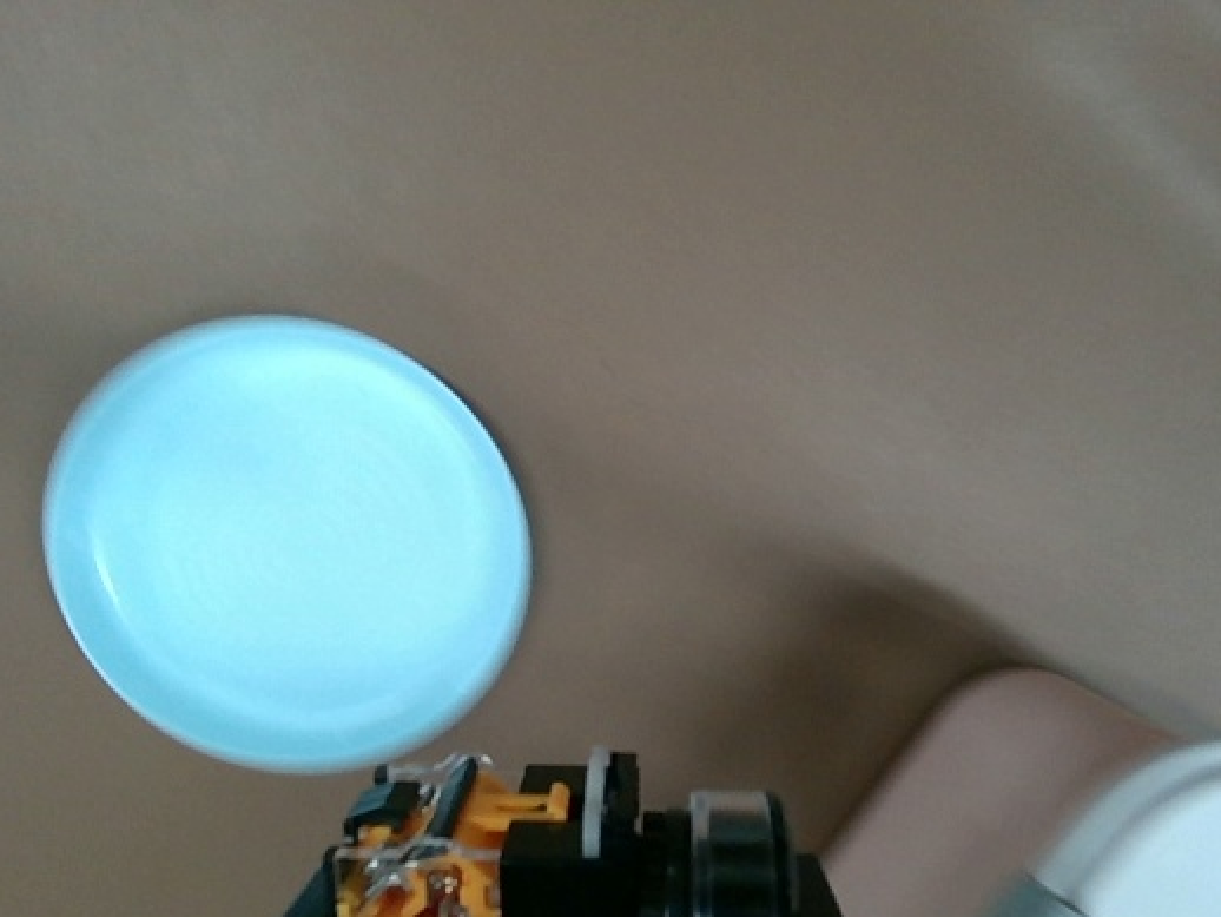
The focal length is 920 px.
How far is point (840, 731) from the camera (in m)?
0.45
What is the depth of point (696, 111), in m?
0.36
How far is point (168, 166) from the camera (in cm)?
33.6
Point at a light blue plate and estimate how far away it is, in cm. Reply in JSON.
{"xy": [288, 529], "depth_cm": 37.5}
